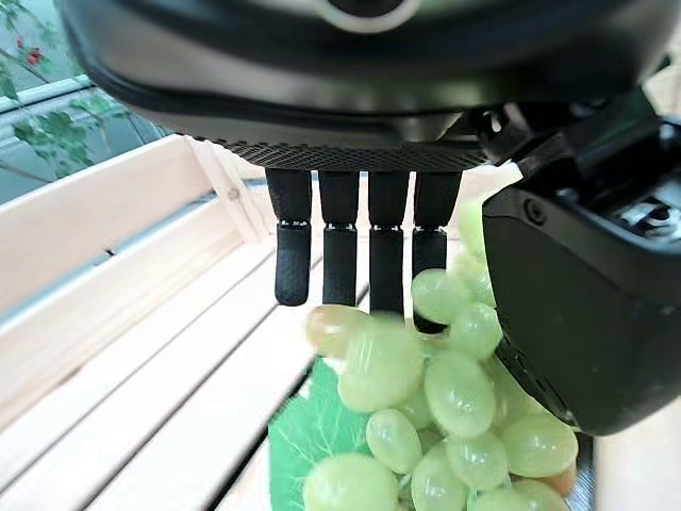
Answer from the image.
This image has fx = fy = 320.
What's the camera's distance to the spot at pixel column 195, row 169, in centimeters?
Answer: 33.1 centimeters.
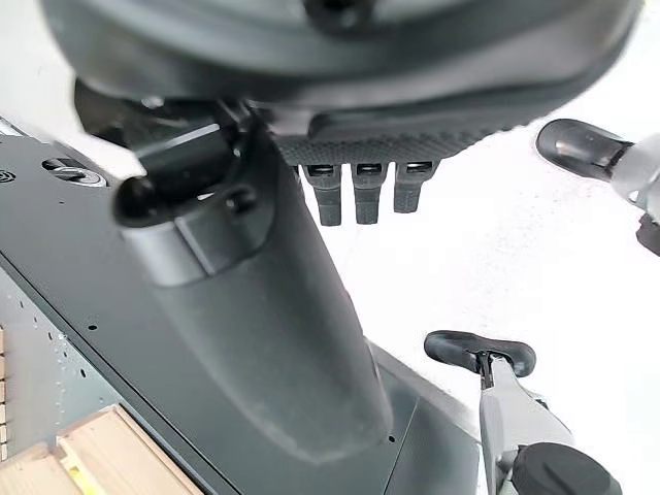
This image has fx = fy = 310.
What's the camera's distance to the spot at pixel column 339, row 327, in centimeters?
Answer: 8.1 centimeters.
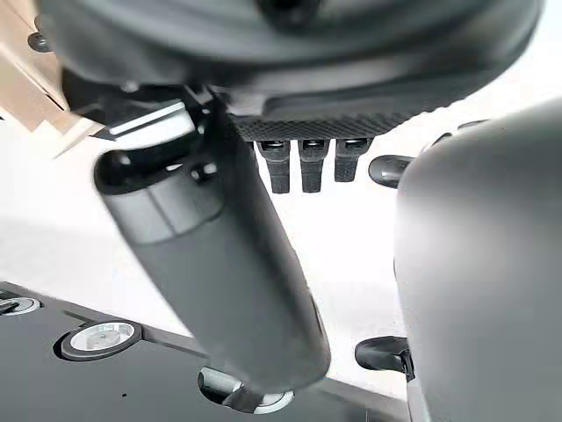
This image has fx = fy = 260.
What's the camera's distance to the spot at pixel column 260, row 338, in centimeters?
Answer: 7.0 centimeters.
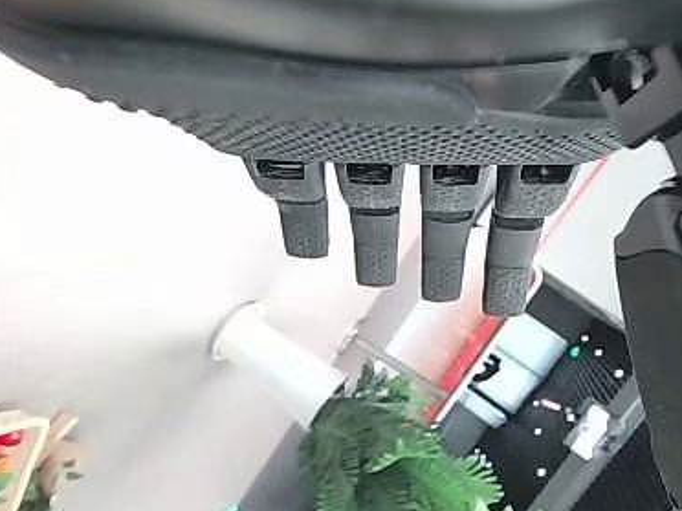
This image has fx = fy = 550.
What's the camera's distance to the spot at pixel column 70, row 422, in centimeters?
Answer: 150.5 centimeters.
